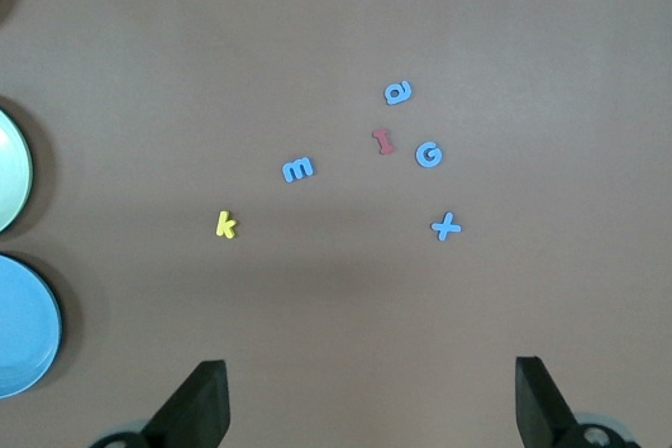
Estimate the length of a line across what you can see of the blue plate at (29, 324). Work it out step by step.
Real span ≈ 15.6 cm
Opposite edges: (29, 270), (29, 386)
Span in pixels = 386 - 270 = 116 px
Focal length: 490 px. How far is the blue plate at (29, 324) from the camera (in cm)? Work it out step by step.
Depth = focal length * real span / span in pixels = 490 * 15.6 / 116 = 65.9 cm
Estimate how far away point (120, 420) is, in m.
0.67
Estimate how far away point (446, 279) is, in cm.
64.3
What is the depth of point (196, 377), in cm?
13.6
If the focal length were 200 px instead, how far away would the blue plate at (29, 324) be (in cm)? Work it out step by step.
Depth = focal length * real span / span in pixels = 200 * 15.6 / 116 = 26.9 cm
